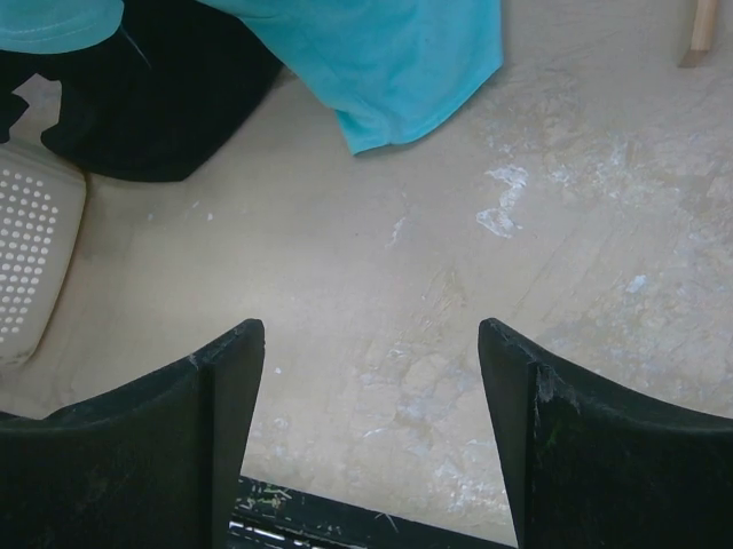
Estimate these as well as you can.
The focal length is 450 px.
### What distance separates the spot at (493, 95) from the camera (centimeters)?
Approx. 38 cm

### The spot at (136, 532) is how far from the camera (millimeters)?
Approx. 74 mm

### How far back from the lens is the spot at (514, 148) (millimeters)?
Approx. 367 mm

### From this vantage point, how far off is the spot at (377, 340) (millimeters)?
Approx. 378 mm

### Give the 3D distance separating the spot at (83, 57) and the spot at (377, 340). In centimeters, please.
Approx. 38 cm

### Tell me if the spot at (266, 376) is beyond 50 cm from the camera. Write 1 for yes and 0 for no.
0

